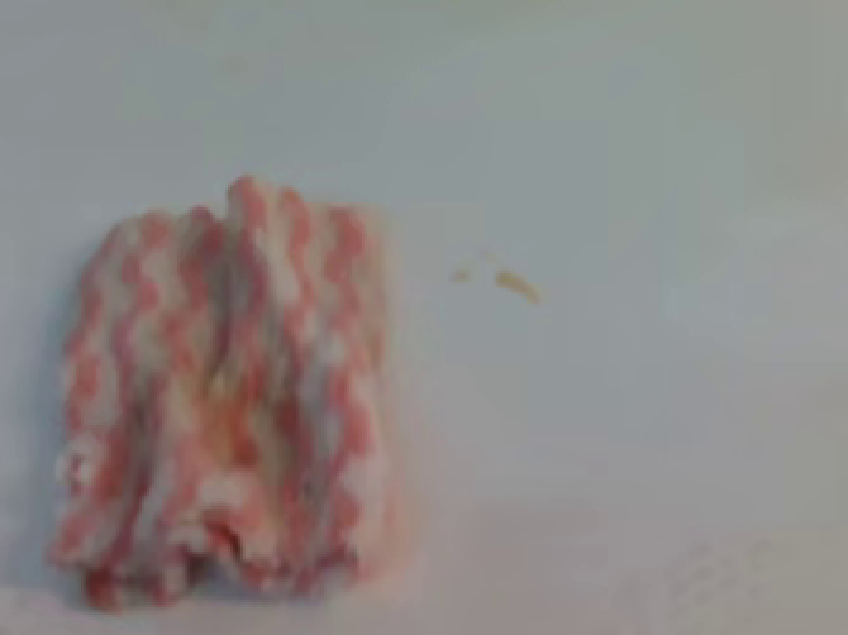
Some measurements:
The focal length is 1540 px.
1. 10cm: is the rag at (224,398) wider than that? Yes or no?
no
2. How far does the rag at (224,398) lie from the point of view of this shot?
roughly 34cm
